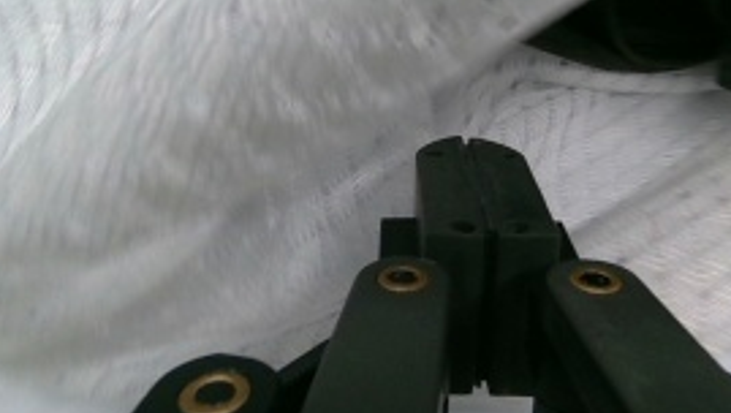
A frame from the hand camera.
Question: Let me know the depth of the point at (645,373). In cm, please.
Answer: 5.8

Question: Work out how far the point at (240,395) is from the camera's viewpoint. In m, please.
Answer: 0.061

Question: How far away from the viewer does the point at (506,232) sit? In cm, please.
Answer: 8.1

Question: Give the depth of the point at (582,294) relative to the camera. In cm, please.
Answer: 7.2

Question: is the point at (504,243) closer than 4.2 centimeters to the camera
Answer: No

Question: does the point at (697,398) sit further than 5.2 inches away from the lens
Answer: No

